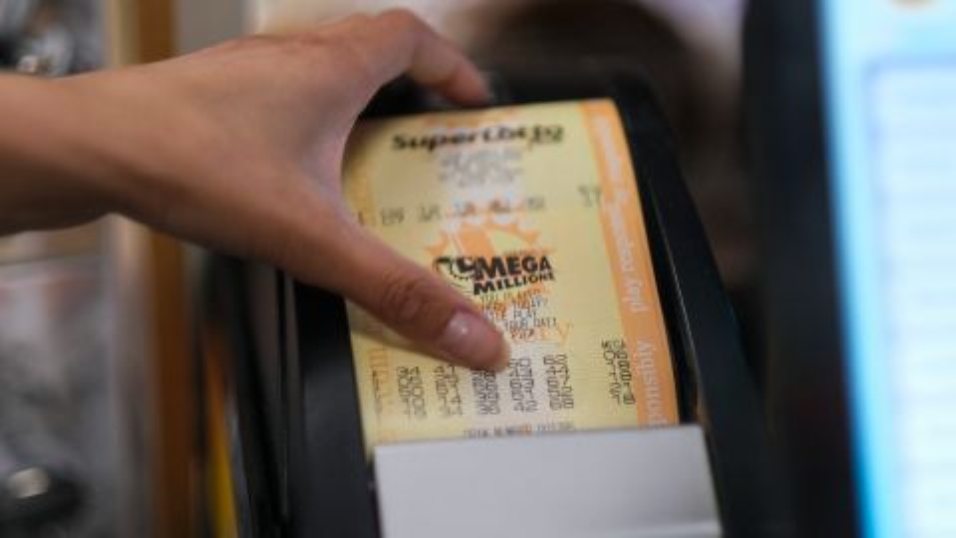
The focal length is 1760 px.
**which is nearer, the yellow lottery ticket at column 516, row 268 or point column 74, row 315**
The yellow lottery ticket at column 516, row 268 is closer.

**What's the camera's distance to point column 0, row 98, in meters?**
0.439 meters.

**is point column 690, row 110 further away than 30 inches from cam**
nope

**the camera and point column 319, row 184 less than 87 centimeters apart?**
yep

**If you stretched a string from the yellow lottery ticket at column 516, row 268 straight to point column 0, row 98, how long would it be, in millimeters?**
Best guess: 138 millimeters.

